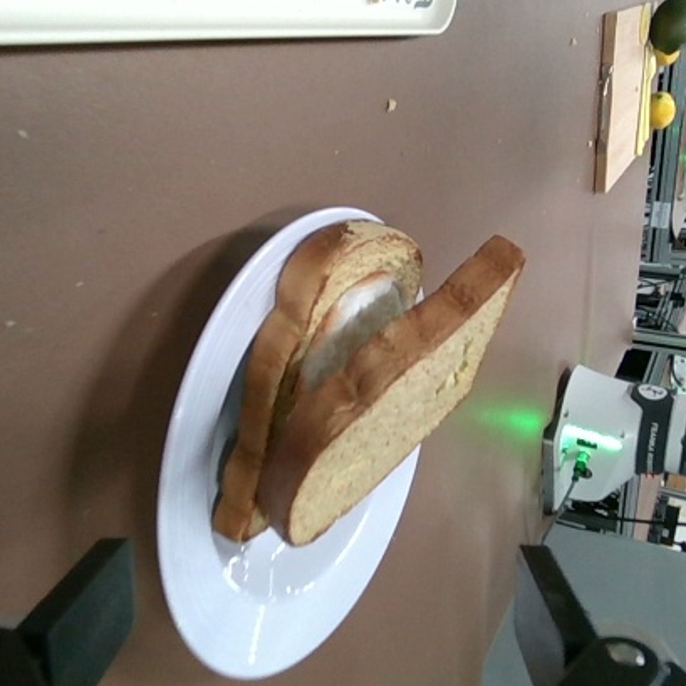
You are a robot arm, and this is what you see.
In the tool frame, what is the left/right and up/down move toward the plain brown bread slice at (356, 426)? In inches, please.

Right 0.2 inches; up 0.8 inches.

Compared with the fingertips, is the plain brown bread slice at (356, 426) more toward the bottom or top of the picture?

Top.

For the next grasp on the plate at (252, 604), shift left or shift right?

Left.

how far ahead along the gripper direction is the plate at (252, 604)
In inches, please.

4.7 inches.

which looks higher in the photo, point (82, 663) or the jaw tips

The jaw tips.

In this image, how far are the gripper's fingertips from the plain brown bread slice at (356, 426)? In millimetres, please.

84 millimetres.

